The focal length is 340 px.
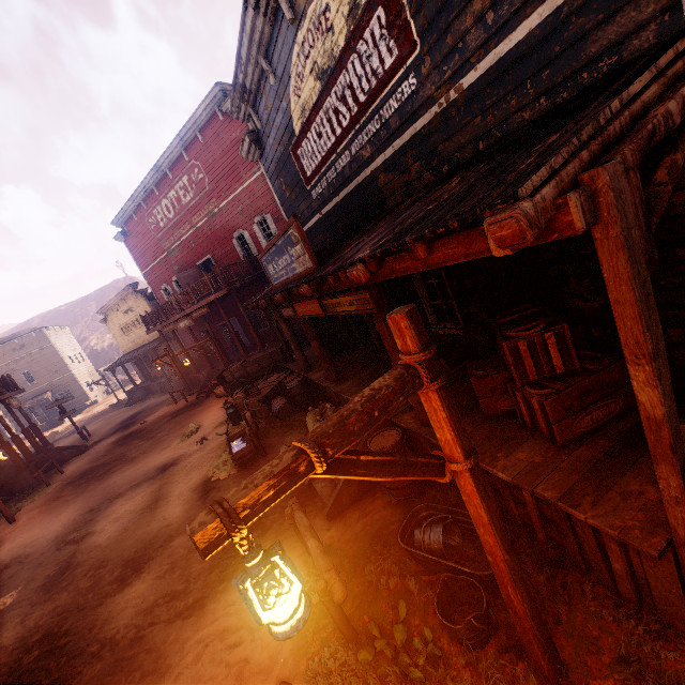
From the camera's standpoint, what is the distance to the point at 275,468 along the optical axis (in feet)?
5.46

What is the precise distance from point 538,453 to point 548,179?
3.05m

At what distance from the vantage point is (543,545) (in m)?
3.75

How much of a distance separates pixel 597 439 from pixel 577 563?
4.12ft

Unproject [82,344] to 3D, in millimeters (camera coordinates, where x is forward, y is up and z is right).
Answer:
(69812, -327, -52905)

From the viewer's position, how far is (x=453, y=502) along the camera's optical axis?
4930mm

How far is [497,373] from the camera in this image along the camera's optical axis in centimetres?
457

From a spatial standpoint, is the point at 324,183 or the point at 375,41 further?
the point at 324,183

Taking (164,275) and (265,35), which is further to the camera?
(164,275)

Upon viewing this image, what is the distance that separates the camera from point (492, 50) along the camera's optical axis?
364cm

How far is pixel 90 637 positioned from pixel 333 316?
8.79m

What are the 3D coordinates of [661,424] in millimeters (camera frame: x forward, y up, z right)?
(2104, -503, 1962)

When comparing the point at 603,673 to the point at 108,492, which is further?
the point at 108,492

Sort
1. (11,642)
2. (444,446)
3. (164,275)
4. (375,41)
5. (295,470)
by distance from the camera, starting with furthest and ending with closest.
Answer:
(164,275) > (11,642) > (375,41) > (444,446) > (295,470)

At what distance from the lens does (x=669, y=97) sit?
1.97 m

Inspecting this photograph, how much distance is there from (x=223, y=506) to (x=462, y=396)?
15.5 ft

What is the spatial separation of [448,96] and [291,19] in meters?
3.93

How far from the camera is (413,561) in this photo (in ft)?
14.1

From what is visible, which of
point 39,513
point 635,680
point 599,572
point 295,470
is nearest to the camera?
point 295,470

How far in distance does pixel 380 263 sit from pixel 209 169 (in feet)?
59.6

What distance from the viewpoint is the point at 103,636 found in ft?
18.4

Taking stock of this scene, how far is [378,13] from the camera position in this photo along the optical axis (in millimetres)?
4602

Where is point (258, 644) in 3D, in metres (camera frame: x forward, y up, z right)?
(4.28, -3.78, -1.05)
